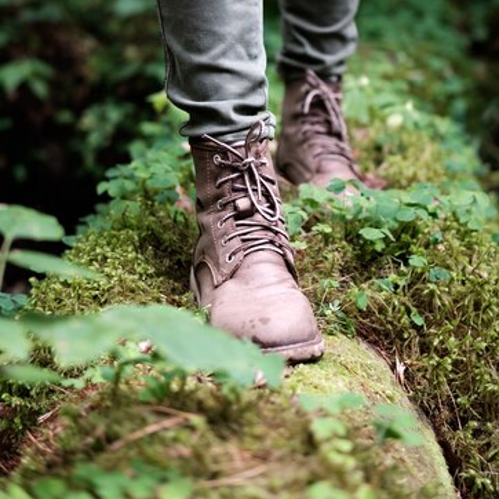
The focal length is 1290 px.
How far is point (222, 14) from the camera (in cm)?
122.8
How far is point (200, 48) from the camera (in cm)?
123.1
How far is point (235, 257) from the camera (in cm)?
121.0
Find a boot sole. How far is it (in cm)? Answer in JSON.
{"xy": [286, 349], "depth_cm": 114.0}
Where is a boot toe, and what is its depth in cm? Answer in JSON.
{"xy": [269, 319], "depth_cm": 114.2}
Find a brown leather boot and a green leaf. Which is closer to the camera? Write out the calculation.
Brown leather boot: at (248, 251), depth ≈ 121.3 cm
Green leaf: at (166, 338), depth ≈ 89.4 cm
Comparison: 89.4 < 121.3
Closer to the camera: green leaf
